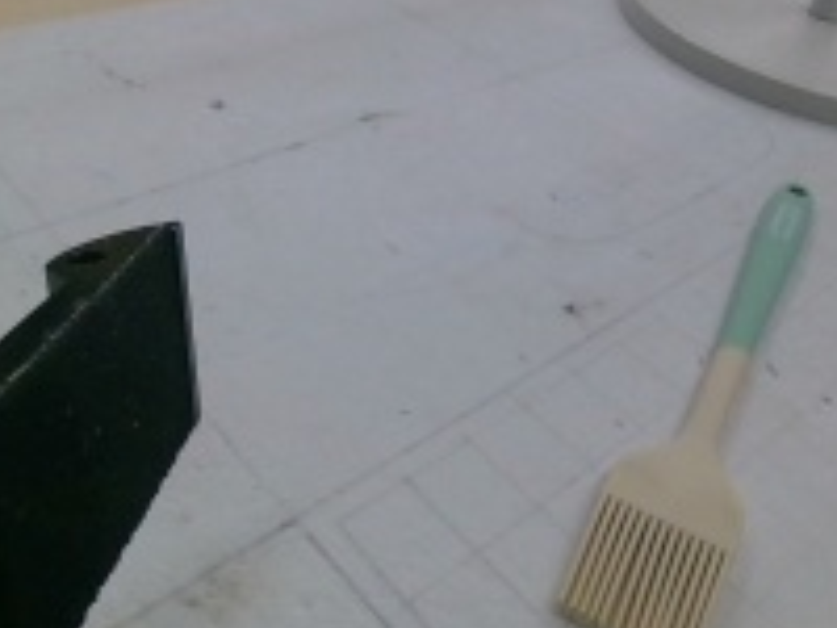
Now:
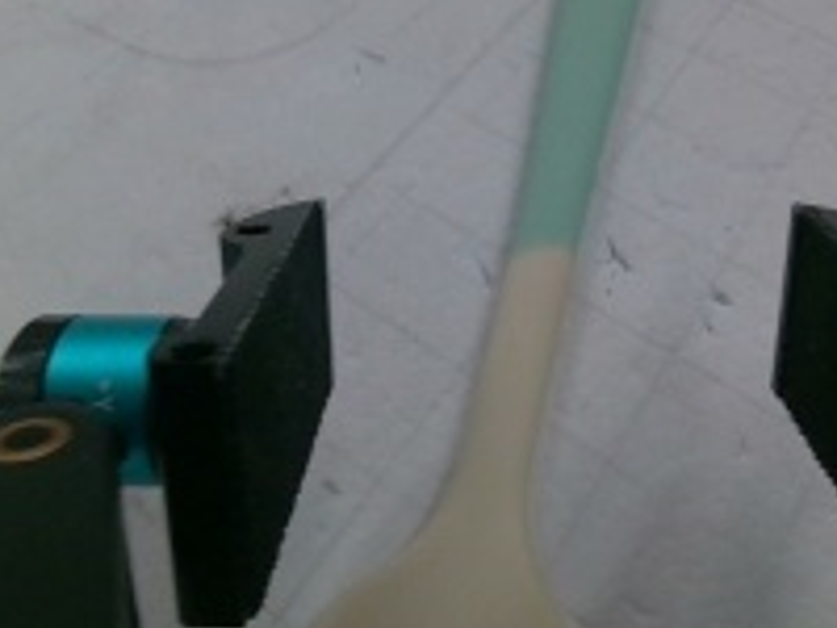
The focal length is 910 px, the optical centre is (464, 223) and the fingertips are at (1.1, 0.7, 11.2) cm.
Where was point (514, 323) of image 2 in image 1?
[716, 378]
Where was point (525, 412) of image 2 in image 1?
[718, 418]
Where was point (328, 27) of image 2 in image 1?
[623, 235]
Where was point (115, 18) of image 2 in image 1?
[513, 209]
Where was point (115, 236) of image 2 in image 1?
[514, 303]
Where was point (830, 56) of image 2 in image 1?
out of view
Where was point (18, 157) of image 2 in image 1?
[467, 259]
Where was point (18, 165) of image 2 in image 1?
[467, 263]
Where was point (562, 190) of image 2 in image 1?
[746, 326]
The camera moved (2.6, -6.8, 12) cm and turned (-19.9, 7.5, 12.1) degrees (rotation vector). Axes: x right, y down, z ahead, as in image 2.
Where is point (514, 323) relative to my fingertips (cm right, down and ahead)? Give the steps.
Same point in image 1: (716, 378)
Lens distortion: small
With the camera's turn undone = (716, 378) rotated by (19.9, -7.5, -12.1) degrees = (586, 17)
Shift in y = 17 - 323 = -306 px
Pixels from centre = 17 - 223 = -206 px
Depth = (focal length × move down - pixels from centre × move ahead) / shift = (910 × (-6.8) - (-206) × 12) / (-306) = (-6188 - (-2472)) / (-306) = -3716 / (-306) = 12.1 cm
Right of the camera = (x - centre x) × depth / focal length = (514 - 464) × 12.1 / 910 = 0.7 cm
Down from the camera = (y - centre y) × depth / focal length = (323 - 223) × 12.1 / 910 = 1.3 cm
Offset = (right, down, depth) - fingertips = (0.7, 1.3, 12.1) - (1.1, 0.7, 11.2) = (-0.4, 0.6, 0.9) cm
Would closing now pinch that exact spot? maybe
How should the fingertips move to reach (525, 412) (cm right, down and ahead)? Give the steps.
Same point in image 1: (718, 418)
Lens distortion: small
With the camera's turn undone = (718, 418) rotated by (19.9, -7.5, -12.1) degrees = (593, 56)
Shift in y = 56 - 412 = -356 px
Pixels from centre = 56 - 223 = -167 px
Depth = (focal length × move down - pixels from centre × move ahead) / shift = (910 × (-6.8) - (-167) × 12) / (-356) = (-6188 - (-2004)) / (-356) = -4184 / (-356) = 11.8 cm
Right of the camera = (x - centre x) × depth / focal length = (525 - 464) × 11.8 / 910 = 0.8 cm
Down from the camera = (y - centre y) × depth / focal length = (412 - 223) × 11.8 / 910 = 2.5 cm
Offset = (right, down, depth) - fingertips = (0.8, 2.5, 11.8) - (1.1, 0.7, 11.2) = (-0.3, 1.8, 0.6) cm
Would closing now pinch that exact spot? no
